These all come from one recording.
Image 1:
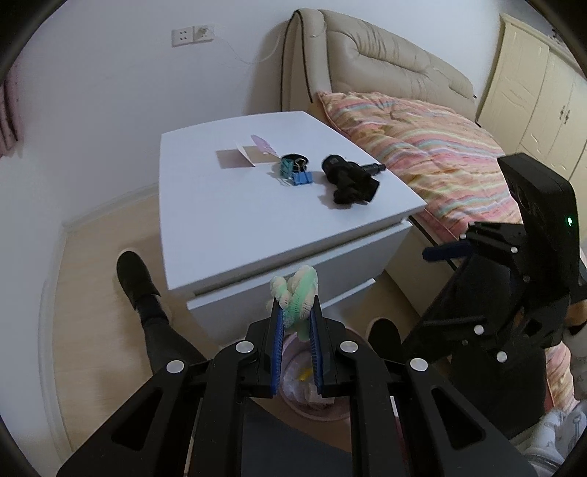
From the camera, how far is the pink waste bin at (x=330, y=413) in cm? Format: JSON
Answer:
{"estimate_cm": 42.0}
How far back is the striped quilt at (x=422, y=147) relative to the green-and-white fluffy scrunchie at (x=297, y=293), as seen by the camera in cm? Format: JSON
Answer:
{"estimate_cm": 43.6}
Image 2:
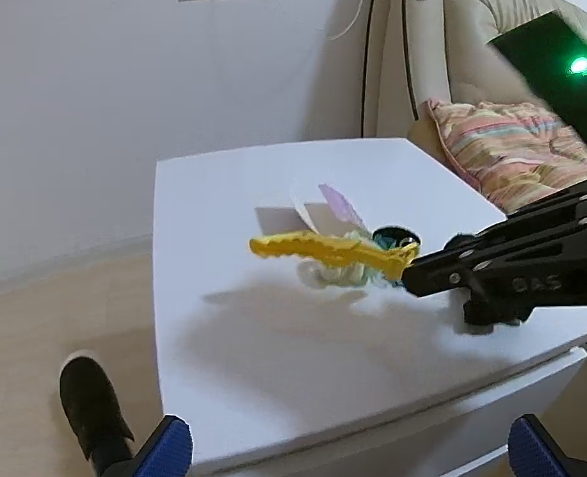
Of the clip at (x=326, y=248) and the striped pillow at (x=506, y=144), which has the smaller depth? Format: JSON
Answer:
{"estimate": "clip"}
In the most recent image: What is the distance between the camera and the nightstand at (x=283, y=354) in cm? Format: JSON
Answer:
{"estimate_cm": 22.3}
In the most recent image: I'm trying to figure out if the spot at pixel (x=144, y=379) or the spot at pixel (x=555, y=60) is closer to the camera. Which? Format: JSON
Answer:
{"estimate": "spot at pixel (x=555, y=60)"}
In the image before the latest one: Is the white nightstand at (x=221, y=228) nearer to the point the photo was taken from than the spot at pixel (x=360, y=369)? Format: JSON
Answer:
{"estimate": false}
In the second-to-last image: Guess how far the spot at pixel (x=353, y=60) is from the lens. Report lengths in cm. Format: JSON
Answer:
{"estimate_cm": 63.9}
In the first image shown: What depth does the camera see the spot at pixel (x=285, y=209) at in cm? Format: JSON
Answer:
{"estimate_cm": 24.8}
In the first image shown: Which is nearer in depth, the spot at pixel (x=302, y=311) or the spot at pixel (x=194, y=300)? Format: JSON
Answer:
{"estimate": "spot at pixel (x=302, y=311)"}
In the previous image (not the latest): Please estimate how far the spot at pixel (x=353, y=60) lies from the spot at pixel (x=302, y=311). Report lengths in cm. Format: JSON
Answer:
{"estimate_cm": 96.6}
